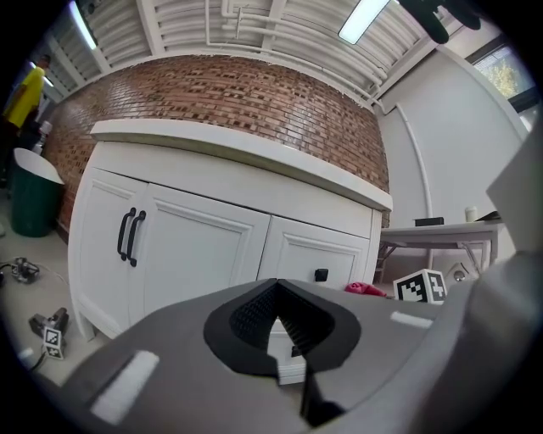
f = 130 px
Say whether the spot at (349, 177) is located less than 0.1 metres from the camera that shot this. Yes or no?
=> no
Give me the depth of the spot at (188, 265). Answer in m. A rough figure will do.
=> 0.23
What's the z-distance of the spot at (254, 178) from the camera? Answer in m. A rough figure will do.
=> 0.27
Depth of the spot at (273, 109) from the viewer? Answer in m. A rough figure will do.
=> 0.85
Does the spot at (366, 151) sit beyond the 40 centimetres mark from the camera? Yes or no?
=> yes
